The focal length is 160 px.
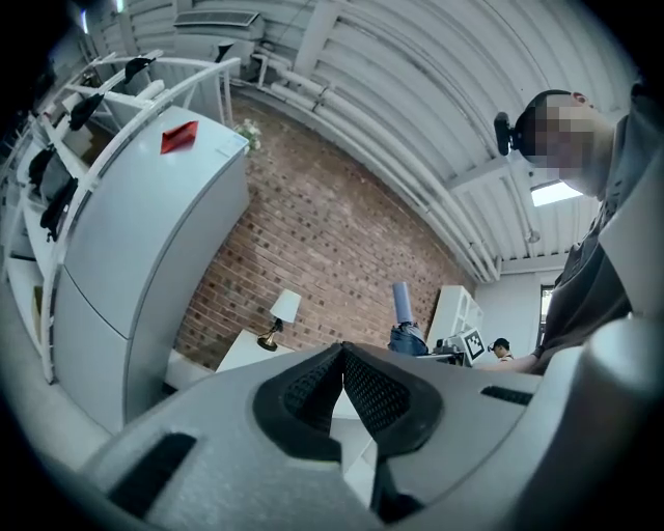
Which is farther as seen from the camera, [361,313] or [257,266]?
[361,313]

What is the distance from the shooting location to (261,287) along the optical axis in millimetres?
981

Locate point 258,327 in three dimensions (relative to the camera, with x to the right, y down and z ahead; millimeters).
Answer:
(-502, 408, 949)

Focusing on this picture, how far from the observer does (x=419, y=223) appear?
65.41 inches

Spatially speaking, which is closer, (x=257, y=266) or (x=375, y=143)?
(x=257, y=266)

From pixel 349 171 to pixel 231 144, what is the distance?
1.129 m

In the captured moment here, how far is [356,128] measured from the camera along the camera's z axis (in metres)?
1.079

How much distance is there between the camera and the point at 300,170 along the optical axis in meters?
1.144

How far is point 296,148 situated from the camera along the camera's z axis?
1142 mm

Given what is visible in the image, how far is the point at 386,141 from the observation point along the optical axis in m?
1.032

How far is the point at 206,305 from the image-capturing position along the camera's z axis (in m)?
0.827

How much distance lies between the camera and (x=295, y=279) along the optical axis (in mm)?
1074

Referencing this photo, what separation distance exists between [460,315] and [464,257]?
94.4 cm

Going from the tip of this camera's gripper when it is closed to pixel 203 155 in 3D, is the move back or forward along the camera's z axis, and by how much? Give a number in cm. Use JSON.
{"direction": "forward", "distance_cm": 27.3}

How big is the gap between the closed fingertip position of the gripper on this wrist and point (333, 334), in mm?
1145

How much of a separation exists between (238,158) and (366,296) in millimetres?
1238

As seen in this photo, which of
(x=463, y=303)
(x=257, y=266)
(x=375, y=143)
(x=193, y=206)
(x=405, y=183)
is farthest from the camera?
(x=463, y=303)

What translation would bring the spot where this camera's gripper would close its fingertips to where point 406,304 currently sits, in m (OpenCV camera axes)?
(0.152, 0.032, 0.216)

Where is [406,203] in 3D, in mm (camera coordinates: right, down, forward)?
(805, -700, 1600)

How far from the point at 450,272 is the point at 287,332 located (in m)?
2.136

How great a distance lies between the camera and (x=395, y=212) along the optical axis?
1.514 m

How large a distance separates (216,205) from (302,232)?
62.7cm

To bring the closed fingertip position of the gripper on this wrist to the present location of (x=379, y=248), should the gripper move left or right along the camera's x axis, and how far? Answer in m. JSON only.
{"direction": "right", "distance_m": 0.399}

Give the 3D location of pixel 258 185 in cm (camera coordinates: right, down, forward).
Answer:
(-55.2, -59.5, 101.1)

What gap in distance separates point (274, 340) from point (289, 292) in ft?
1.259

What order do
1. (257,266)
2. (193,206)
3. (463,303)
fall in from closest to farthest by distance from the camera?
(193,206) < (257,266) < (463,303)

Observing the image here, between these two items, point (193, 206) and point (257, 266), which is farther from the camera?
point (257, 266)
